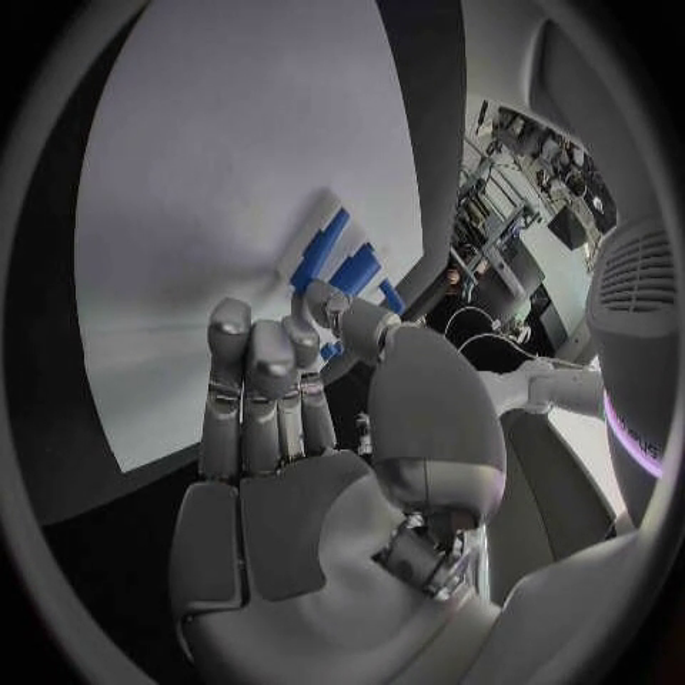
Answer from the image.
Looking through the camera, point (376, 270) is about 0.143 m away.
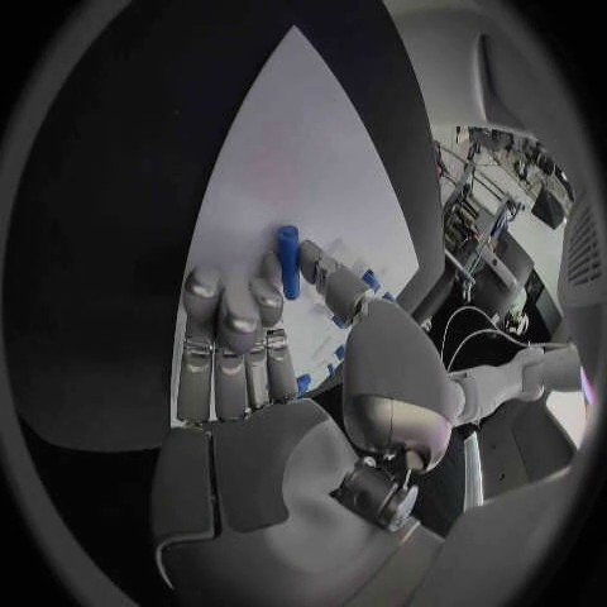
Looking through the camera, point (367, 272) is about 0.169 m away.
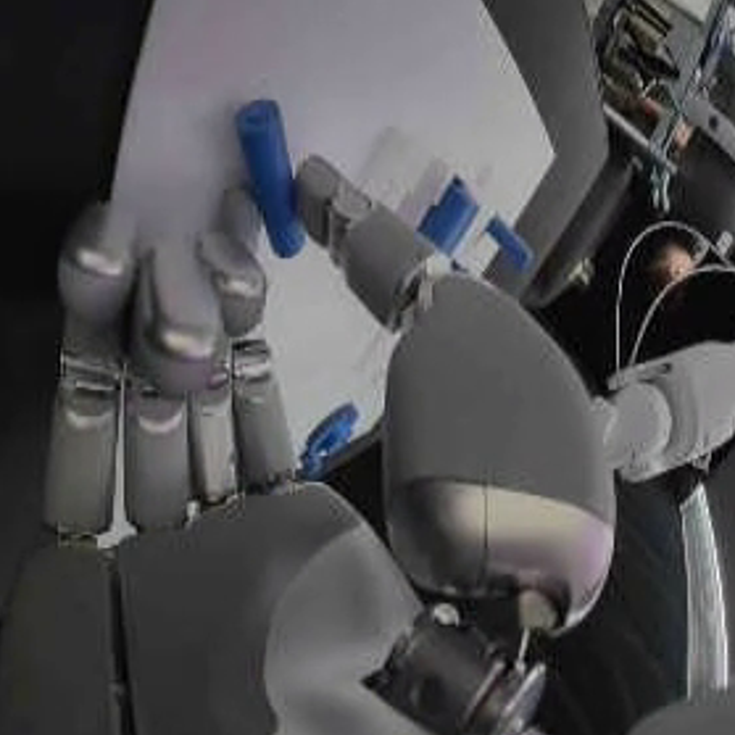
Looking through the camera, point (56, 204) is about 0.074 m away.
